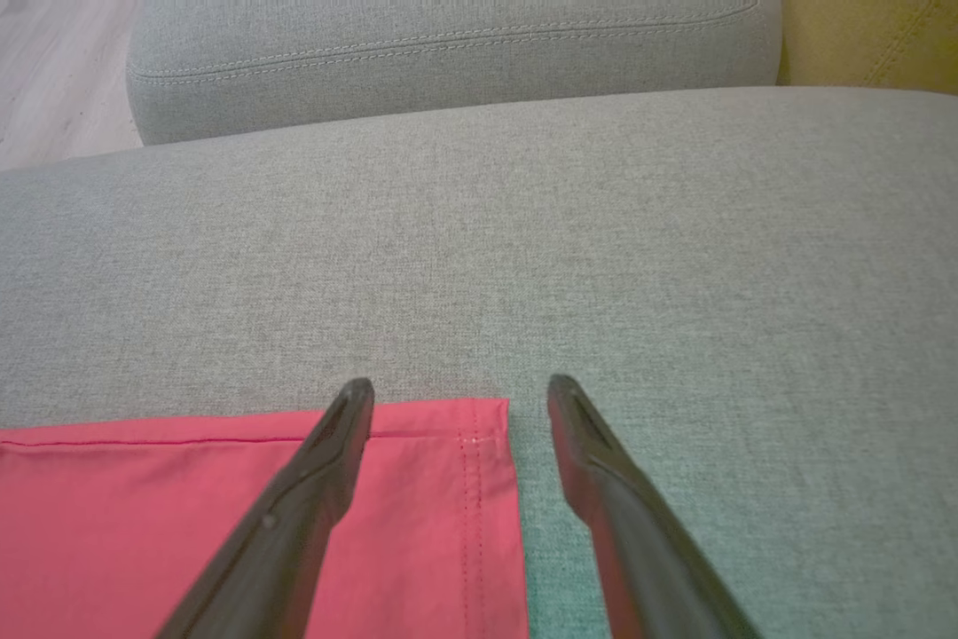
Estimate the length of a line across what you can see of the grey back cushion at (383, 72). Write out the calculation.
Real span: about 52.7 cm
Edge pixels: (127, 72), (777, 72)
Span in pixels = 777 - 127 = 650 px
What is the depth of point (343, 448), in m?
0.084
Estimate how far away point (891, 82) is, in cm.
28.9
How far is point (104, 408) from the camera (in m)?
0.166
